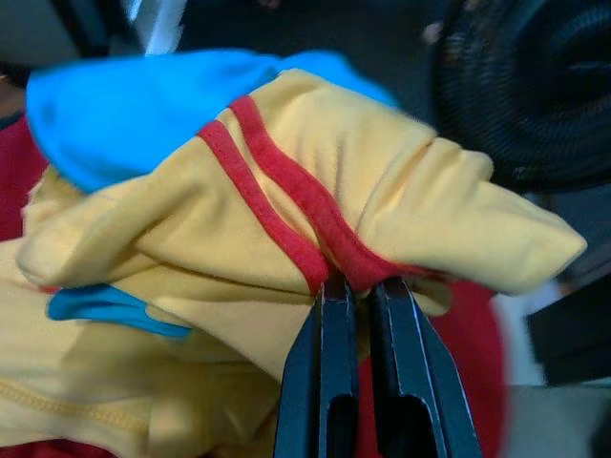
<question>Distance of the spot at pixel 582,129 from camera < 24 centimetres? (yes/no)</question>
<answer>No.</answer>
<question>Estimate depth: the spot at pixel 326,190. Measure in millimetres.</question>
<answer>113 millimetres.</answer>
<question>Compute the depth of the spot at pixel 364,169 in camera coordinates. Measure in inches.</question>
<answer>4.4 inches.</answer>
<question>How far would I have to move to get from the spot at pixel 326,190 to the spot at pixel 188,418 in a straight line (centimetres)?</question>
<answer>9.5 centimetres.</answer>
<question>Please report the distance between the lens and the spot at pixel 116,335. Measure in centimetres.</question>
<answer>14.8 centimetres.</answer>
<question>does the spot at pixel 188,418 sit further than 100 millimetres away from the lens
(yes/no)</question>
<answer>Yes.</answer>
